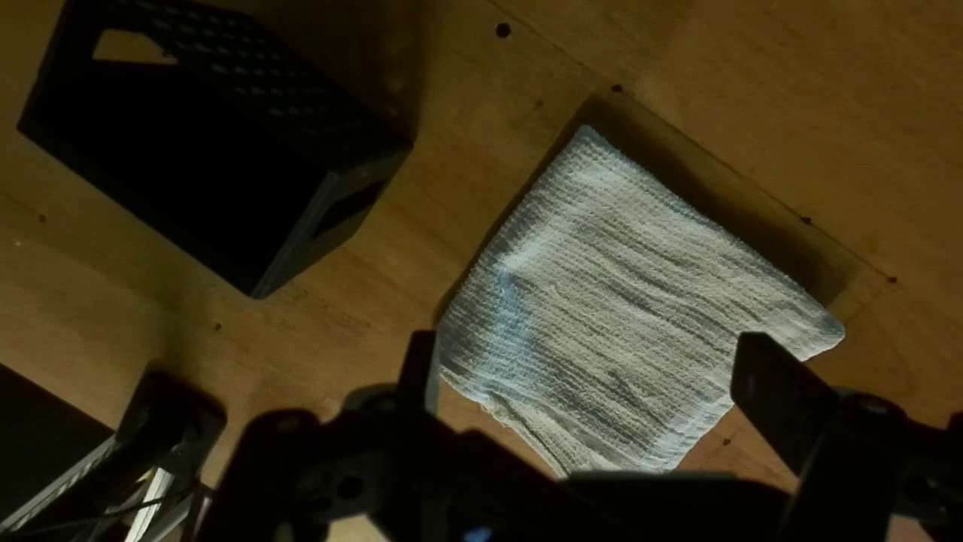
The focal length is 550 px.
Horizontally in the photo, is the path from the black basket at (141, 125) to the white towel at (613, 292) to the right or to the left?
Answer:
right
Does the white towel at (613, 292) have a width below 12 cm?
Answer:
no
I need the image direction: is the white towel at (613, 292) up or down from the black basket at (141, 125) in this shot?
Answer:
down
